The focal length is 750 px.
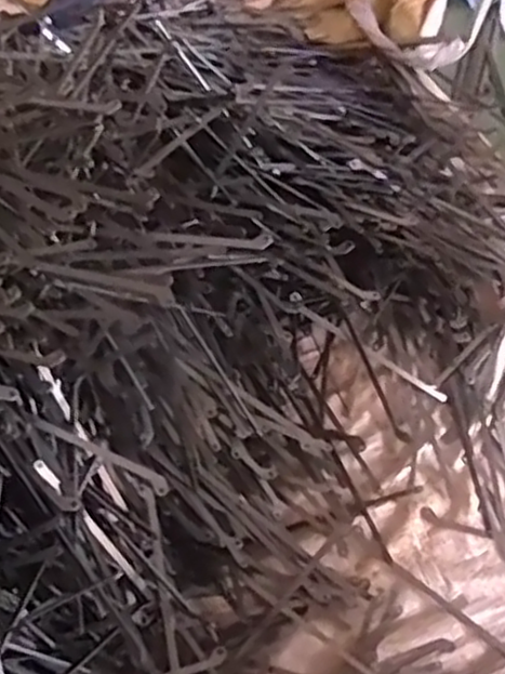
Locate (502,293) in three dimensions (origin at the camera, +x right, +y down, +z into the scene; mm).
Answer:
(144, -25, 421)

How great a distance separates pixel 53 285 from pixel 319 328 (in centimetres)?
14.2

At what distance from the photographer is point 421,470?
1.308 ft

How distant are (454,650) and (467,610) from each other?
0.020m

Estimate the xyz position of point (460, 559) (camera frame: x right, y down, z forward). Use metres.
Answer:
(0.107, 0.115, 0.375)

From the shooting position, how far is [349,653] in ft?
1.170

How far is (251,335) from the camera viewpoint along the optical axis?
41.5cm

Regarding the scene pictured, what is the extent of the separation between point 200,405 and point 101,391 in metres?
0.051

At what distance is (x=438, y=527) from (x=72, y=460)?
7.37 inches

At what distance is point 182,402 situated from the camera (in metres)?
0.392

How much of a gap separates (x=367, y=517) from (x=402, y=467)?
3.4 cm

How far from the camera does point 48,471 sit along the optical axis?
359 mm

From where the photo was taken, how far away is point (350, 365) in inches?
16.58

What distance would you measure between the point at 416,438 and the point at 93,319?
181mm

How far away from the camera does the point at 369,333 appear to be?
422 mm

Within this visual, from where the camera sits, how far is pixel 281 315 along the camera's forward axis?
42.1 cm

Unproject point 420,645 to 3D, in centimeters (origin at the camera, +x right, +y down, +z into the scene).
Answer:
(8.3, 15.2, 35.8)

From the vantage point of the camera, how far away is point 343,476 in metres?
0.399
